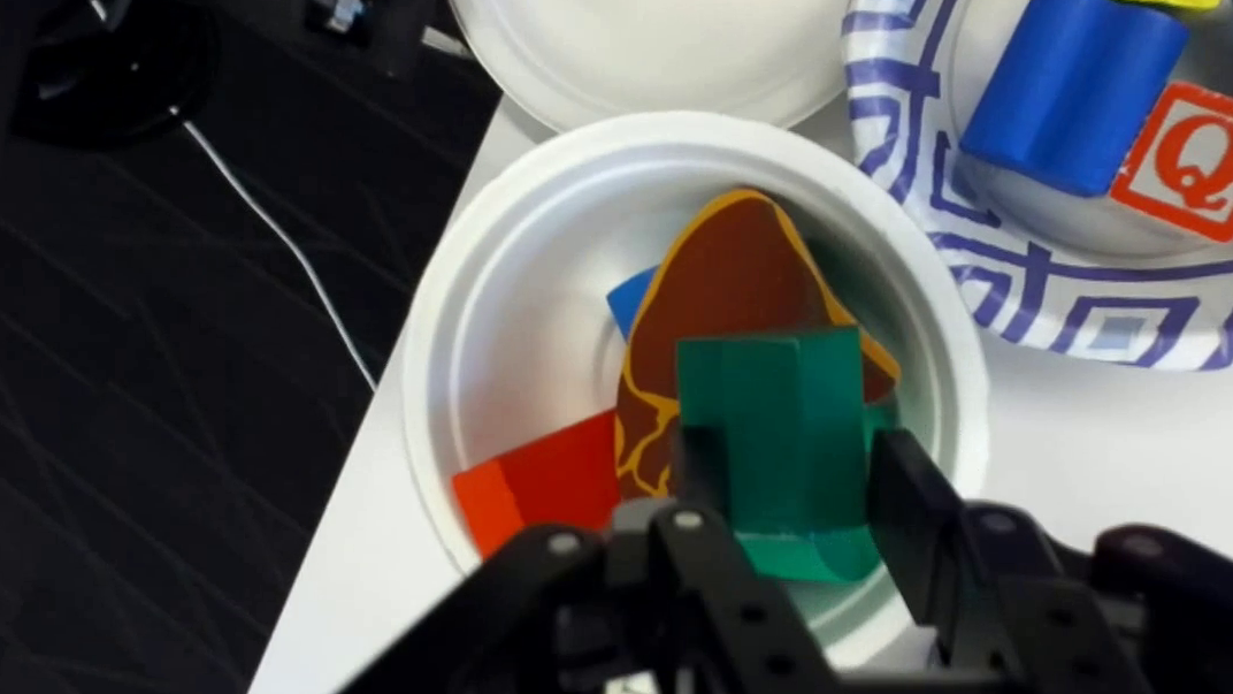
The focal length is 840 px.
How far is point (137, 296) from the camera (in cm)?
115.2
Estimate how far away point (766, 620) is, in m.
0.096
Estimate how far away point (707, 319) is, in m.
0.213
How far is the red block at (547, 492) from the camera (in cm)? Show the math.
Actual span ~ 4.3 cm
Endpoints: (467, 525), (614, 465)
Span in the image = sqrt((614 - 467)**2 + (525 - 465)**2) = 159 px
Depth = focal length * actual span / span in the image = 840 * 4.3 / 159 = 22.7 cm
